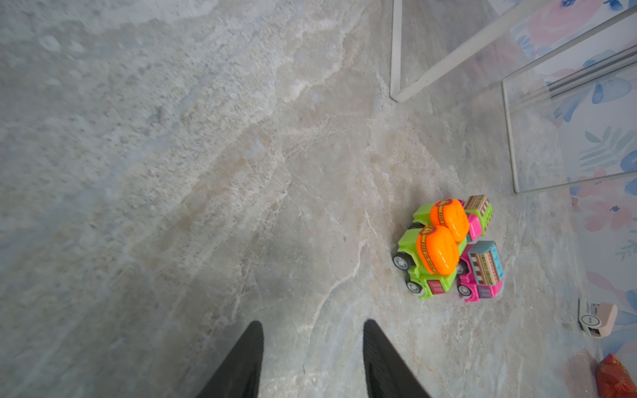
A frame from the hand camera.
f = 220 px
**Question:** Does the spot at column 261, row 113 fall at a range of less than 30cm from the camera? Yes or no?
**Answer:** yes

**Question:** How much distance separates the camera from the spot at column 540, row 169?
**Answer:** about 44.3cm

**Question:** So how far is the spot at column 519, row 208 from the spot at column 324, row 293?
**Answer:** about 37.3cm

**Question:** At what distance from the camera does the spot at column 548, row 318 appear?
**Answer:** about 33.6cm

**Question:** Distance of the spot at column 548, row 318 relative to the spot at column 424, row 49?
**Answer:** about 40.7cm

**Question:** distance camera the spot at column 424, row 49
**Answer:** about 25.8cm

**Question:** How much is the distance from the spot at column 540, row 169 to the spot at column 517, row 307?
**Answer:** about 31.5cm

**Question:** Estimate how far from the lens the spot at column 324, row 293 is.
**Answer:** about 13.6cm

